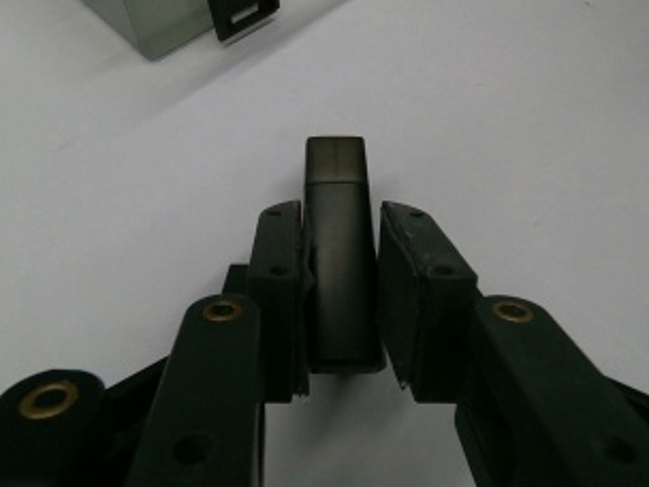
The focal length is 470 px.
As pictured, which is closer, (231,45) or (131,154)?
(131,154)

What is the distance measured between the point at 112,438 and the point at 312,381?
0.055 m

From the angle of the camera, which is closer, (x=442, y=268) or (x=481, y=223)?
(x=442, y=268)

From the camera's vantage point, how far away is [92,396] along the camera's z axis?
0.059 metres

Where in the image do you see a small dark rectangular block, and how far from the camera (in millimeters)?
[340,250], 96 millimeters

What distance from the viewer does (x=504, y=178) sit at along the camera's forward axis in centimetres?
14.4

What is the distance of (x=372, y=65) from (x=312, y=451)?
12.8 cm

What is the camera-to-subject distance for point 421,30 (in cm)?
17.6

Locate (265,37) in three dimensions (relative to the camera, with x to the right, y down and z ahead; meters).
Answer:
(-0.022, -0.077, 0.171)

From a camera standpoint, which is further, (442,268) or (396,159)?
(396,159)

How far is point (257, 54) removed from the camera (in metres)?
0.166

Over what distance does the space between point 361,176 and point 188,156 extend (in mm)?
64

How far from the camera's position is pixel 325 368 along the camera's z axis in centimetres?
8.8

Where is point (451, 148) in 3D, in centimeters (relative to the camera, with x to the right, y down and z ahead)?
(4.0, -3.0, 14.8)

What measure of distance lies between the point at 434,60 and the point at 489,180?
0.054 metres

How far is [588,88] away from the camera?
0.164 m

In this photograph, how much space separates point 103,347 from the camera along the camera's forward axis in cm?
11.3

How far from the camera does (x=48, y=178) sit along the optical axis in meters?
0.137
